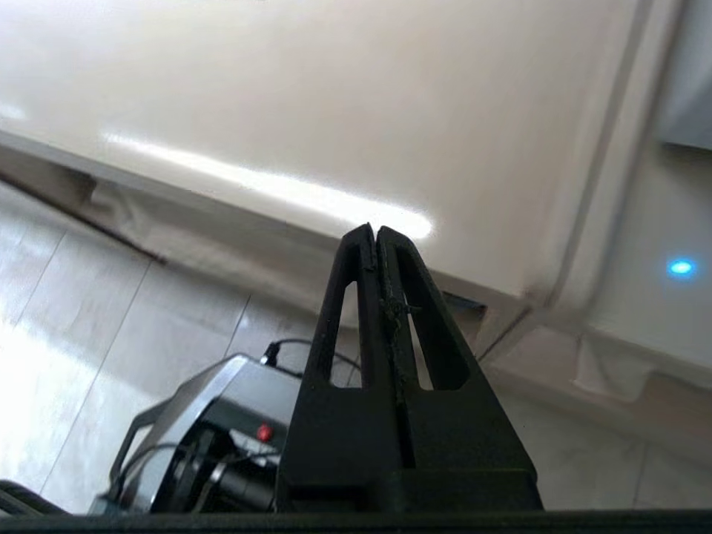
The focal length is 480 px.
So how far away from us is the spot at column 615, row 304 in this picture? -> 27.5 cm.
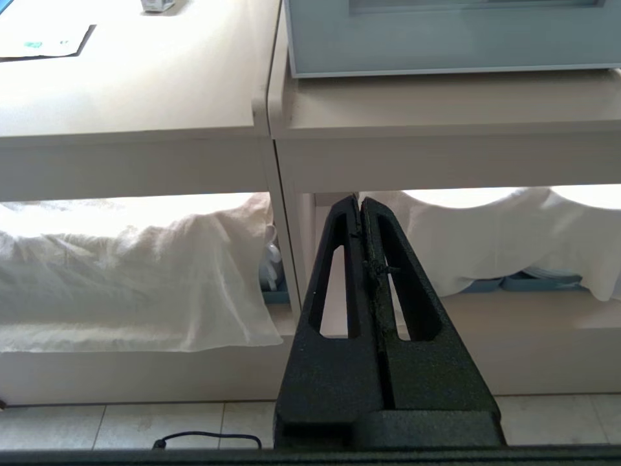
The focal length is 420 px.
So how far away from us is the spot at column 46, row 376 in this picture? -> 99.2 cm.
